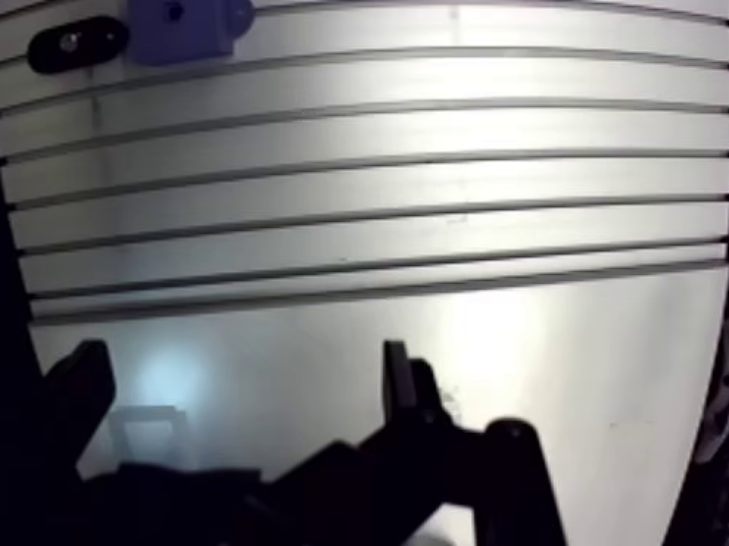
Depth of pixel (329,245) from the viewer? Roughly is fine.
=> 21 in, roughly.
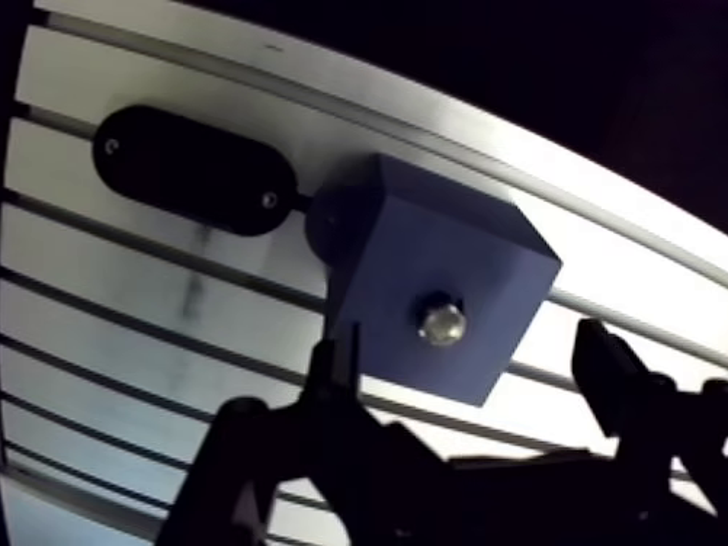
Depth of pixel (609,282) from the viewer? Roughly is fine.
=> 11 in, roughly.
